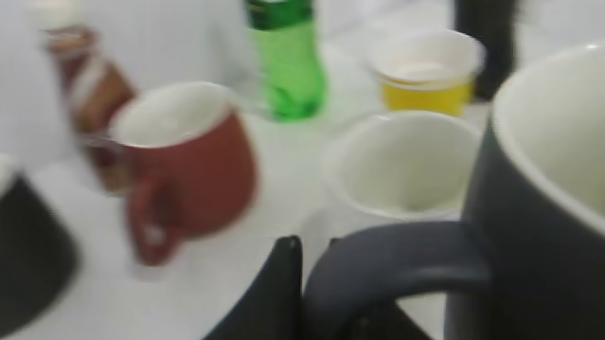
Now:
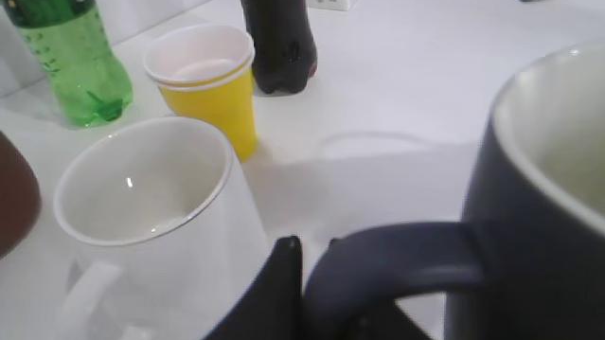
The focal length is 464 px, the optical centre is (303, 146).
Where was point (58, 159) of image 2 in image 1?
[268, 147]
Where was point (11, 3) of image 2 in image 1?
[253, 7]
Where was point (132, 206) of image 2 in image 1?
[368, 192]
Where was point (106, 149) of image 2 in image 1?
[358, 136]
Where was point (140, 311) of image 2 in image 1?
hidden
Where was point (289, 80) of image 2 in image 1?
[487, 90]
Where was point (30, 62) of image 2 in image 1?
[235, 61]
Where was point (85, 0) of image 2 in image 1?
[311, 6]
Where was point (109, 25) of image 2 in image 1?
hidden
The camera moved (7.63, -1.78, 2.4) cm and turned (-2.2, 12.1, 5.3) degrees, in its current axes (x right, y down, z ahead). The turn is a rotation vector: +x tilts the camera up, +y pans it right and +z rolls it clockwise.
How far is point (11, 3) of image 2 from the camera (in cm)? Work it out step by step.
Match in image 1: (253, 7)
Lens distortion: small
Without the rotation = (253, 7) rotated by (2.2, -12.1, -5.3) degrees = (134, -10)
Shift in x = 134 - 11 = 123 px
Pixels from centre = 134 - 303 = -169 px
Depth = (focal length * move right - pixels from centre * move ahead) / shift = (464 * 7.63 - (-169) * 2.4) / 123 = (3540.32 - (-405.6)) / 123 = 3945.92 / 123 = 32.1 cm
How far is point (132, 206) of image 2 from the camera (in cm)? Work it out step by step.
Match in image 1: (368, 192)
Lens distortion: small
Without the rotation = (368, 192) rotated by (2.2, -12.1, -5.3) degrees = (273, 172)
Shift in x = 273 - 132 = 141 px
Pixels from centre = 273 - 303 = -30 px
Depth = (focal length * move right - pixels from centre * move ahead) / shift = (464 * 7.63 - (-30) * 2.4) / 141 = (3540.32 - (-72)) / 141 = 3612.32 / 141 = 25.6 cm
